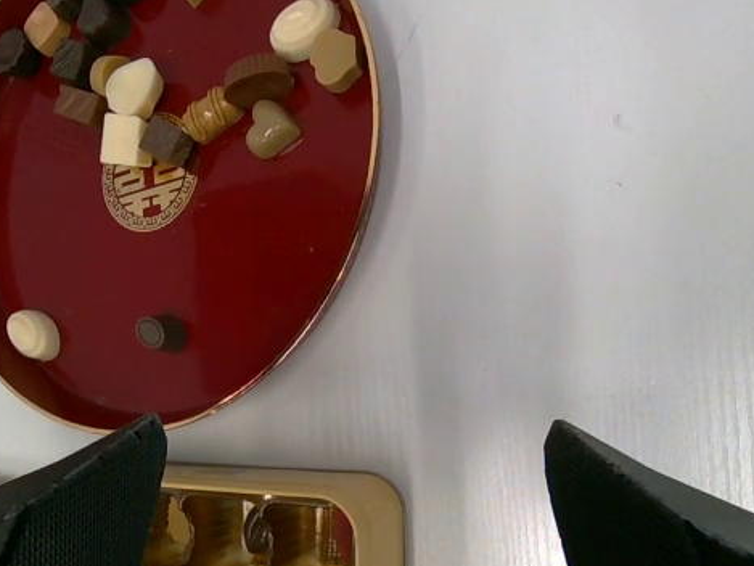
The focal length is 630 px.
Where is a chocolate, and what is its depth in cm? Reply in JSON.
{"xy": [13, 53], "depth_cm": 38.7}
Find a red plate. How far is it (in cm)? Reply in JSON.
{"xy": [249, 261], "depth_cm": 33.6}
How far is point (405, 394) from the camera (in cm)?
30.5
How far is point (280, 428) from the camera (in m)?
0.33
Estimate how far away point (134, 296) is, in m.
0.37
